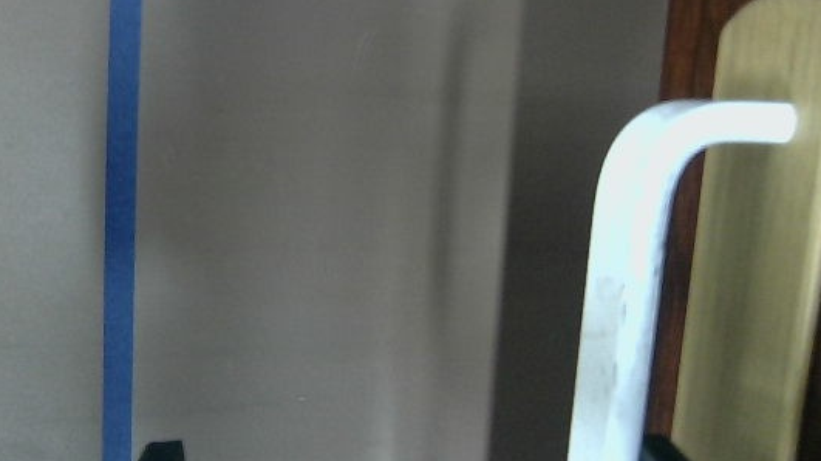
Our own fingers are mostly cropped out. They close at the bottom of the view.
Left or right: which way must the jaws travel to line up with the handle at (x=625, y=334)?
Right
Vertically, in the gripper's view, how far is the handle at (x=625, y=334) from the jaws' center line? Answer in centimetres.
Up 3.5 centimetres
